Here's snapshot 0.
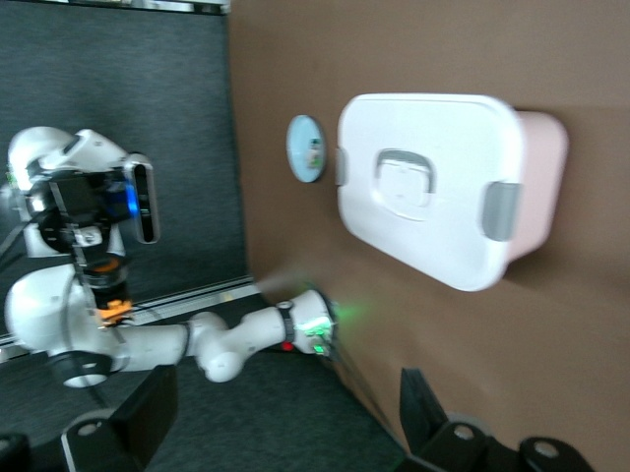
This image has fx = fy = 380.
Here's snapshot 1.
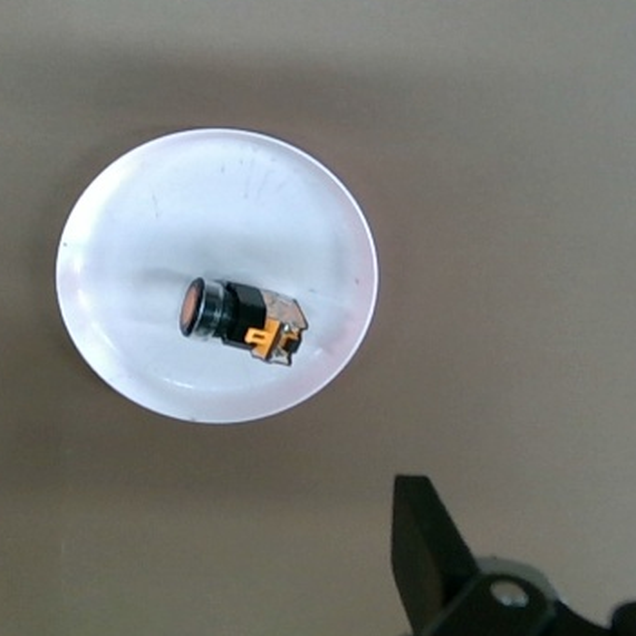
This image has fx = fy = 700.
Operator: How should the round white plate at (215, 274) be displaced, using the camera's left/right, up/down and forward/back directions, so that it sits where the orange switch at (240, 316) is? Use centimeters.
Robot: Right by 1.5 centimeters; down by 2.2 centimeters; back by 3.0 centimeters.
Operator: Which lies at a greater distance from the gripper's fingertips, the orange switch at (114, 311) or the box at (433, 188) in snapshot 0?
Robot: The box.
